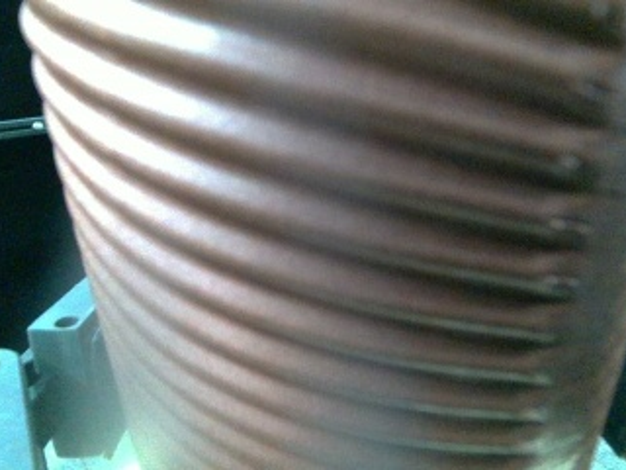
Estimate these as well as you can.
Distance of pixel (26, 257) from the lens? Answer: 1081 millimetres
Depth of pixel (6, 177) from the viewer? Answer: 1005 millimetres
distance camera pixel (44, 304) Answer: 1130 millimetres
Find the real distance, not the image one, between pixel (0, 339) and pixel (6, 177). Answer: 424 millimetres
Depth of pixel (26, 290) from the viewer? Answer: 1097 millimetres
